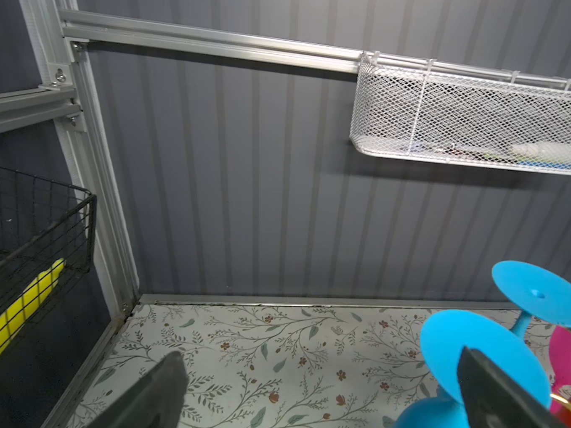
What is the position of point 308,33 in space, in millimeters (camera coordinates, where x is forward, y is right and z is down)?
(422, 37, -258)

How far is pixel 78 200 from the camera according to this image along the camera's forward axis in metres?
0.52

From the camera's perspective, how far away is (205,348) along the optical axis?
53.4cm

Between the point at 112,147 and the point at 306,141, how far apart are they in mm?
332

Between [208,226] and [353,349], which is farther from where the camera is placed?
[208,226]

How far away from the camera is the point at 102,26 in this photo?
0.42 meters

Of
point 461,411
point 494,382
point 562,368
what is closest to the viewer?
point 494,382

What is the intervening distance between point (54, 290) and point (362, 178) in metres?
0.45

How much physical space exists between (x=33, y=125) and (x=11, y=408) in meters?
0.35

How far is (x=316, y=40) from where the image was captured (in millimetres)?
426

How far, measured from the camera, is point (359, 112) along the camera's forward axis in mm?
388

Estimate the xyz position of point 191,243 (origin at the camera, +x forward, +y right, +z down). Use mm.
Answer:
(612, -186, 56)

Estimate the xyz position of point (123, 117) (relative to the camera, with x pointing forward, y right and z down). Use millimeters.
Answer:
(500, -262, -149)

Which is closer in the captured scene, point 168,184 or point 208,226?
point 168,184

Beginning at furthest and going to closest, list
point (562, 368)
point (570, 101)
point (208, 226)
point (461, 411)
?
point (208, 226), point (562, 368), point (570, 101), point (461, 411)

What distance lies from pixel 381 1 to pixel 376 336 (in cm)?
54.7

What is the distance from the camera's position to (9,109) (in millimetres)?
371

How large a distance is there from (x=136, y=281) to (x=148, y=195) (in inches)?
7.93

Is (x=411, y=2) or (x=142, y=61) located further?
(x=142, y=61)

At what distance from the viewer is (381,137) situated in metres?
0.36

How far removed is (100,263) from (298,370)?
1.350ft

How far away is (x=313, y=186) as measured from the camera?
1.767 feet

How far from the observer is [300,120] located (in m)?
0.48
